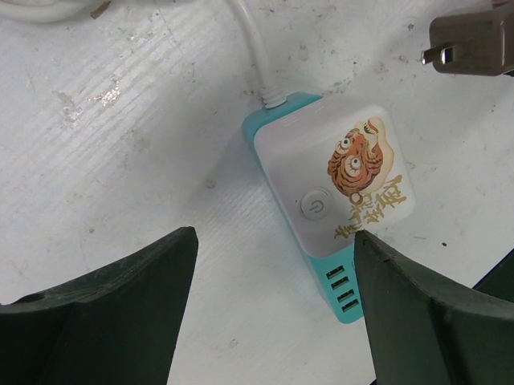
How far is the teal power strip displaced sideways from the gripper fingers?
=> 3.5 cm to the right.
How far forward along the approach axis does the teal power strip sit relative to the gripper's fingertips?
=> 2.8 cm.
Along the approach vector, what's the offset from the TCP to the plug located at (490,36)?
=> 5.8 cm.
Camera view: the plug located at (490,36) left or right of the gripper?
=> Right.
